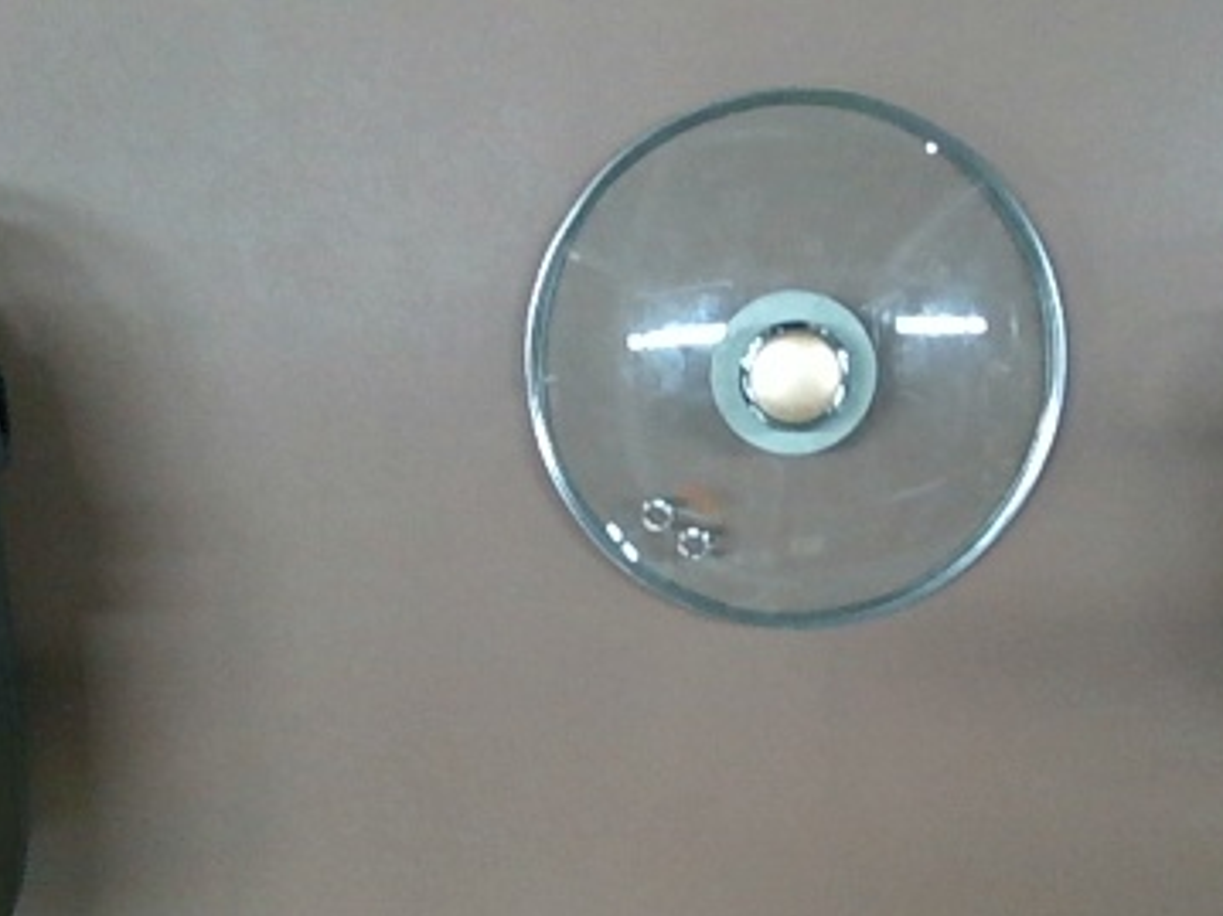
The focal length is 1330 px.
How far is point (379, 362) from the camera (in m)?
0.609
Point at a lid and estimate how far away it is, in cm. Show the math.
Pixel: (911, 447)
Opposite edges: (526, 359), (1064, 359)
Apparent span = 1064 - 526 = 538 px
Actual span ≈ 24.3 cm
Distance from the camera = focal length · actual span / apparent span = 1330 · 24.3 / 538 = 60.1 cm
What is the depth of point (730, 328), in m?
0.561
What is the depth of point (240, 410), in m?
0.615
